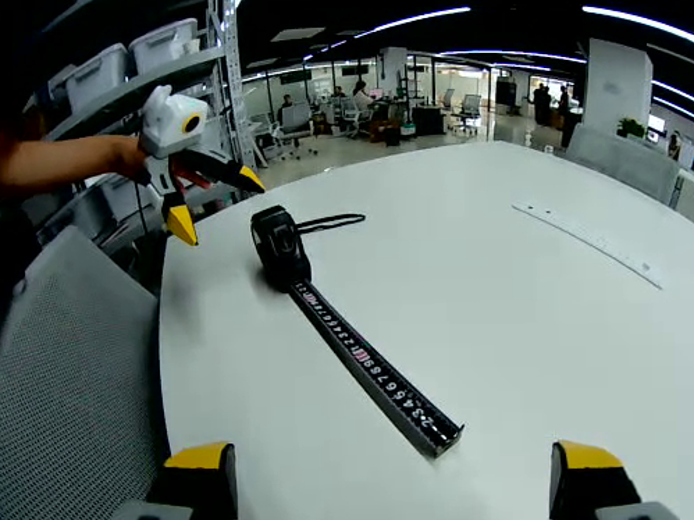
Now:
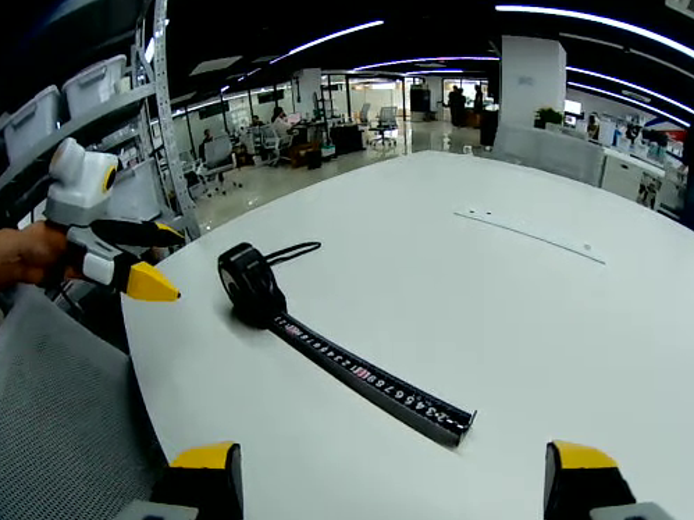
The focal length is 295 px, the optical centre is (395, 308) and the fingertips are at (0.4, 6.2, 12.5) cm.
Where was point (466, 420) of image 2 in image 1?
[451, 432]
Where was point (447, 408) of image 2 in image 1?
[435, 412]
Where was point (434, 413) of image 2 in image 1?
[421, 416]
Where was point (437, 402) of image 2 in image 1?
[427, 404]
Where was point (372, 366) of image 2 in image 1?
[372, 350]
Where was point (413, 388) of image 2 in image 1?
[407, 383]
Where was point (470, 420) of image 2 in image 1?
[456, 433]
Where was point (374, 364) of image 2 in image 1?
[375, 349]
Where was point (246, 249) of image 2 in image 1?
[278, 212]
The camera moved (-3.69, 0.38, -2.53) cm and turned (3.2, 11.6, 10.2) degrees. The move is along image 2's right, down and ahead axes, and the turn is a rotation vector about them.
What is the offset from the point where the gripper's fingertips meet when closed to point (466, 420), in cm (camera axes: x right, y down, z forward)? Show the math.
In image 1: (451, 432)
Lens distortion: small
Without the rotation = (451, 432) rotated by (-3.2, -11.6, -10.2) degrees = (414, 442)
Disparity in x = 414 - 466 = -52 px
Pixels from centre = 414 - 395 = 19 px
Depth = (focal length × move right - pixels from centre × move ahead) / disparity = (295 × (-3.69) - 19 × (-2.53)) / (-52) = (-1088.55 - (-48.07)) / (-52) = -1040.48 / (-52) = 20.0 cm
Right of the camera ≈ 5.2 cm
Down from the camera ≈ 8.2 cm
From the fingertips = (right, down, depth) - fingertips = (5.2, 8.2, 20.0) - (0.4, 6.2, 12.5) = (4.8, 2.0, 7.5) cm
If I closed now, would that point be between the fingertips? no
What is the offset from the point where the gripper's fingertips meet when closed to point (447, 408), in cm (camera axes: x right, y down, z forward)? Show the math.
In image 1: (435, 412)
Lens distortion: small
Without the rotation = (435, 412) rotated by (-3.2, -11.6, -10.2) degrees = (395, 426)
Disparity in x = 395 - 447 = -52 px
Pixels from centre = 395 - 395 = 0 px
Depth = (focal length × move right - pixels from centre × move ahead) / disparity = (295 × (-3.69) - 0 × (-2.53)) / (-52) = (-1088.55 - 0) / (-52) = -1088.55 / (-52) = 20.9 cm
Right of the camera ≈ 3.9 cm
Down from the camera ≈ 7.5 cm
From the fingertips = (right, down, depth) - fingertips = (3.9, 7.5, 20.9) - (0.4, 6.2, 12.5) = (3.5, 1.3, 8.4) cm
If I closed now, would that point be between the fingertips? no
